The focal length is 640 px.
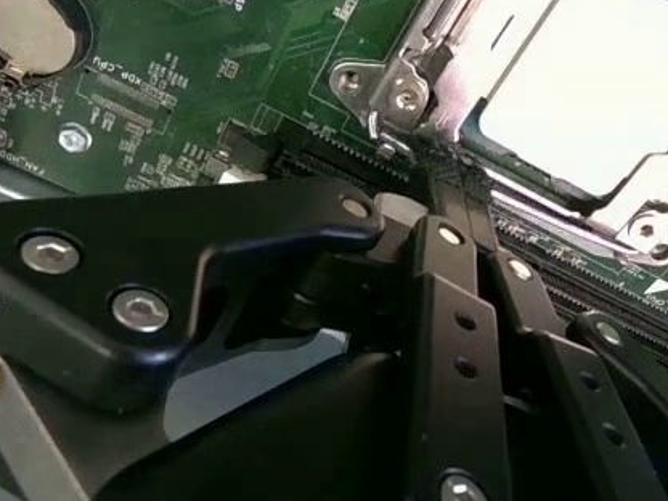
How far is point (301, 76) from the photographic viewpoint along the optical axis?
146 mm

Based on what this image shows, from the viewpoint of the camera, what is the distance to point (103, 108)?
0.514ft

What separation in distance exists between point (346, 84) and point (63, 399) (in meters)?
0.097

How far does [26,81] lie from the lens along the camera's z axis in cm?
14.5

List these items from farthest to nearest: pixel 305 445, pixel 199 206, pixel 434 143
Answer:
pixel 434 143 > pixel 199 206 > pixel 305 445

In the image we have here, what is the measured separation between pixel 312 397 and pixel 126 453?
0.069 feet

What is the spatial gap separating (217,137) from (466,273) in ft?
0.257

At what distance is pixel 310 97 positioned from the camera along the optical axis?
0.149 meters

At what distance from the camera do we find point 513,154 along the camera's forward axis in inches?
5.77

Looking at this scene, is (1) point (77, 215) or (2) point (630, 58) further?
(2) point (630, 58)

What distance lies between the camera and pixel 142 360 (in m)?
0.070

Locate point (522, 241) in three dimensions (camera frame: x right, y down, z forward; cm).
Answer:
(5.0, -0.2, 16.5)

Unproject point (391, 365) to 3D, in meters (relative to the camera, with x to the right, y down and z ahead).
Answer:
(0.008, 0.016, 0.087)

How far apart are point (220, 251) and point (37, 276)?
2.4 centimetres

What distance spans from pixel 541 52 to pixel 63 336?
0.348 feet

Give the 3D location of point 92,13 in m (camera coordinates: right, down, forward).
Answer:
(-0.053, -0.052, 0.143)

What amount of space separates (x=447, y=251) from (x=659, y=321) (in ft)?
0.315

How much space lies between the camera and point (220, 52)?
0.145 metres

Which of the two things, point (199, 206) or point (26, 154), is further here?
point (26, 154)

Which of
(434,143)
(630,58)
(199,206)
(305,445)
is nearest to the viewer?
(305,445)

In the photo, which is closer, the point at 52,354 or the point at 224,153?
the point at 52,354

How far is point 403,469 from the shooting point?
0.064m

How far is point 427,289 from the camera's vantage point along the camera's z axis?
0.095 m
